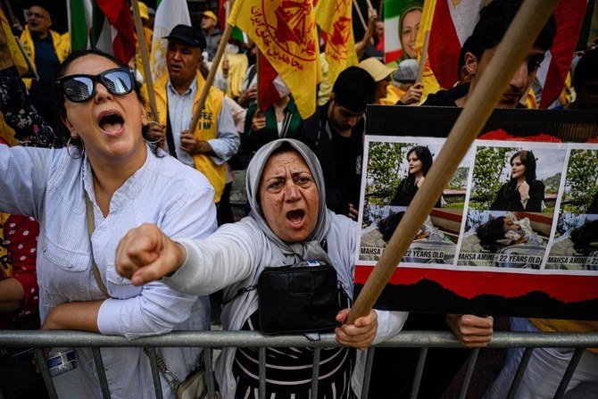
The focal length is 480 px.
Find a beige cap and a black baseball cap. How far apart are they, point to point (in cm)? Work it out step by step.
Beige cap: at (376, 69), depth: about 262.1 cm
Black baseball cap: at (187, 36), depth: about 216.7 cm
Difference in the image plane: about 91.4 cm
Depth difference = 262.1 - 216.7 = 45.4 cm
Straight-line distance = sqrt(difference in the image plane^2 + depth difference^2) = sqrt(91.4^2 + 45.4^2) = 102.1 cm
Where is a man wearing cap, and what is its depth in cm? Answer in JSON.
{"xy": [184, 107], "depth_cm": 221.1}
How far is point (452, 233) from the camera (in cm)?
100.9
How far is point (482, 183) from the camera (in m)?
0.984
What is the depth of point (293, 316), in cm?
110.6
